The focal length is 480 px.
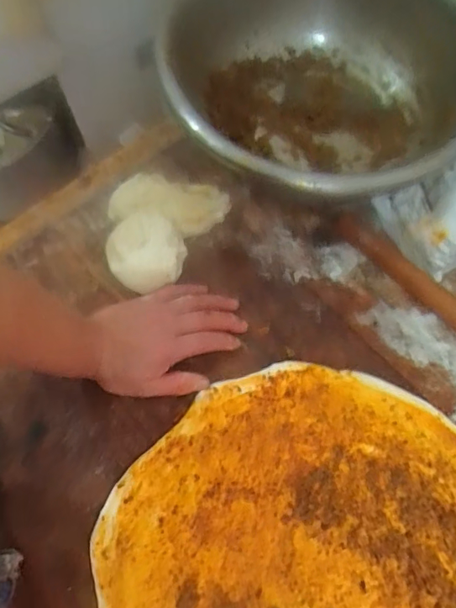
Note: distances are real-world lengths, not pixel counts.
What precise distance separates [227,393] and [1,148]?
94.8cm

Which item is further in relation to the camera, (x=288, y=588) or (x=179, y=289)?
(x=179, y=289)

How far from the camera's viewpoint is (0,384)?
45.7 cm

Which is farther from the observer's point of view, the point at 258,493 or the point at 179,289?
the point at 179,289

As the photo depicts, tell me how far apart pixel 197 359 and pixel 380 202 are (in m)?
0.26

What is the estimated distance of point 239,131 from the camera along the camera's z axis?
55.4 centimetres

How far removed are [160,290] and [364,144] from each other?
1.014ft

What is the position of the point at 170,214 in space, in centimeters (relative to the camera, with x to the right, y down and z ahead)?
(-5.9, -9.4, 49.5)

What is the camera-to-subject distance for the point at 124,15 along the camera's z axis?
82.3cm

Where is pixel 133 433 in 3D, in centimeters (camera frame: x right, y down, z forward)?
(-8.7, 11.9, 44.6)

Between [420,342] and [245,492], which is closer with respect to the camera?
[245,492]

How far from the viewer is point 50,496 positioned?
0.43 m

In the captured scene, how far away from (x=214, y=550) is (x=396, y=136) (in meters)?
0.49

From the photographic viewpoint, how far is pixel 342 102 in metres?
0.58

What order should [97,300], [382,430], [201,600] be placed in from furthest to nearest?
1. [97,300]
2. [382,430]
3. [201,600]

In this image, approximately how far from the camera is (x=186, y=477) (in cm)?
43.2

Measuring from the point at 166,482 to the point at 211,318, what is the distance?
15.3 centimetres

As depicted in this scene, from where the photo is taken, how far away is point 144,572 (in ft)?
1.33

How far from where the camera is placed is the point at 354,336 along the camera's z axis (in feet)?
1.60

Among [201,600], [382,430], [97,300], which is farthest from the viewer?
[97,300]

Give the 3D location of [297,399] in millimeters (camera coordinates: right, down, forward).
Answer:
(67, 91, 458)

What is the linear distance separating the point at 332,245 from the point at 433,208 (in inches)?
4.24

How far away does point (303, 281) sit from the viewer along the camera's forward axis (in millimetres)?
509
